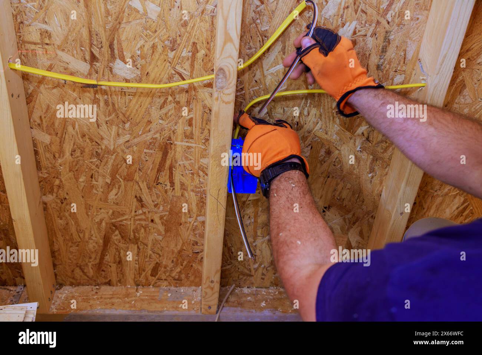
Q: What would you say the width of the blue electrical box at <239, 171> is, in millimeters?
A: It measures about 47 mm.
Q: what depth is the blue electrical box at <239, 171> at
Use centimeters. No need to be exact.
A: That's 70 cm.
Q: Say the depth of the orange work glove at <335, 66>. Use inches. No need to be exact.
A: 25 in, roughly.
